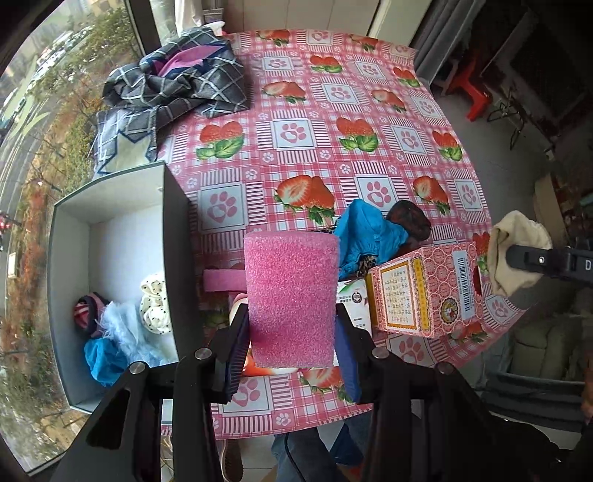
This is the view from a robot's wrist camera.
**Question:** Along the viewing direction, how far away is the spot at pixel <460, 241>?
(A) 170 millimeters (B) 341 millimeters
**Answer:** (B)

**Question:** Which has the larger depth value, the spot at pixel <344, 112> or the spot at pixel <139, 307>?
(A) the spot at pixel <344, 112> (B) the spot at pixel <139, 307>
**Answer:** (A)

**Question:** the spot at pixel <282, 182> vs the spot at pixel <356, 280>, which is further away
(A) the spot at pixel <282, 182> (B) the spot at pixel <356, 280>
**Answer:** (A)

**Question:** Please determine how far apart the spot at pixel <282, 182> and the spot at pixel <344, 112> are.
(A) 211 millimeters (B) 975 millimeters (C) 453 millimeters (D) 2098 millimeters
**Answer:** (A)

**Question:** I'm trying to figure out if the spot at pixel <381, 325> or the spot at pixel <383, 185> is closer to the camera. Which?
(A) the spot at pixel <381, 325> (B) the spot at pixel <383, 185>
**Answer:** (A)

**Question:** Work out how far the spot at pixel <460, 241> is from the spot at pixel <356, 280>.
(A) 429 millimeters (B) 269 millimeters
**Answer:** (B)

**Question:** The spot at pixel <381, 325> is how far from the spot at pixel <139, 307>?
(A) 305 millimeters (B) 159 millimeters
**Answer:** (A)

